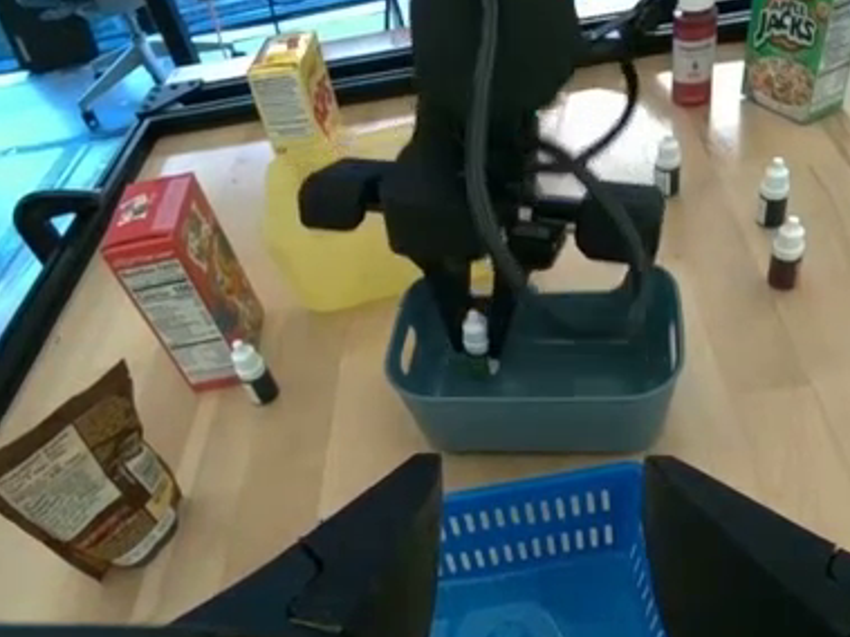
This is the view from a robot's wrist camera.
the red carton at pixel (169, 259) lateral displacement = 18.3 cm left.
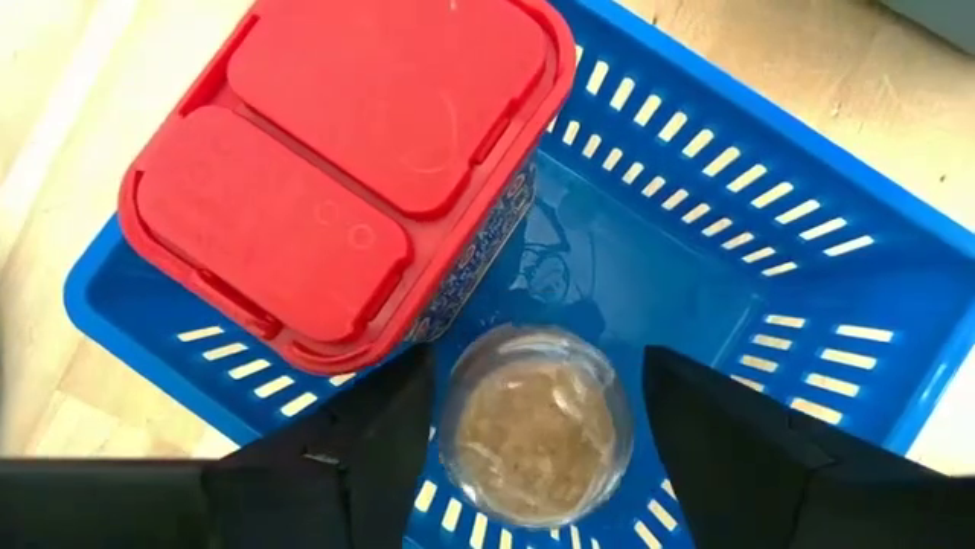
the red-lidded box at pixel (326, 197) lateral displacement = 3.3 cm left.
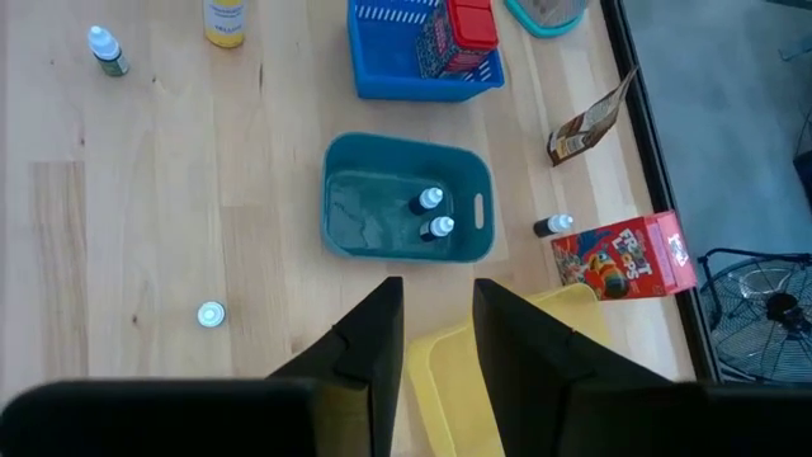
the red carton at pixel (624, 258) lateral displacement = 19.4 cm right.
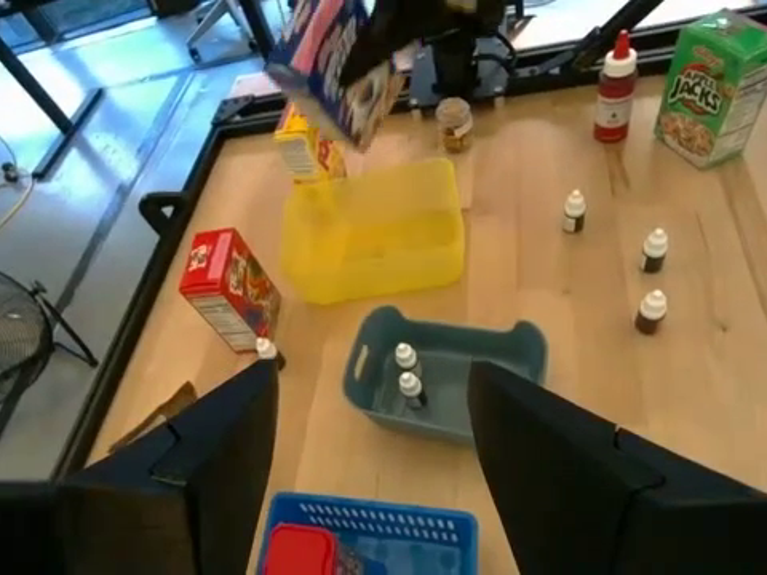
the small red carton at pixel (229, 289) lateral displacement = 9.9 cm left.
